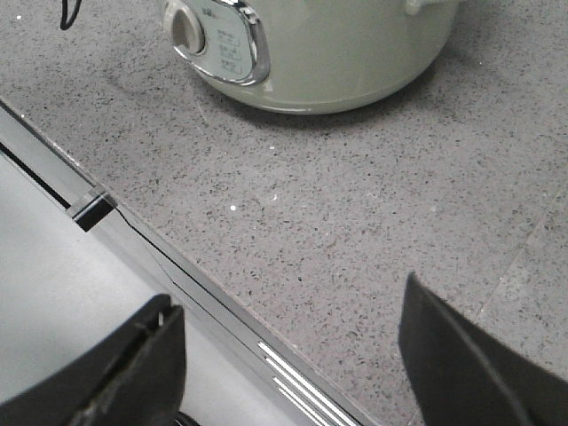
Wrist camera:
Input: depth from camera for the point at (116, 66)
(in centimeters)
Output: Estimated at 41.5 centimetres.
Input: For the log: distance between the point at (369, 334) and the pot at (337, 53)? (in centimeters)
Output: Roughly 18.3 centimetres in a straight line.
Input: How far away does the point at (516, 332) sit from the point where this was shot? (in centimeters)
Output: Roughly 27.0 centimetres from the viewpoint.
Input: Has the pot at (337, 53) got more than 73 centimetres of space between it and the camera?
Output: no
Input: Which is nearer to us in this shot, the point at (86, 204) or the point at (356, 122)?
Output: That would be the point at (356, 122).
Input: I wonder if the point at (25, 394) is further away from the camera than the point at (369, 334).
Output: no
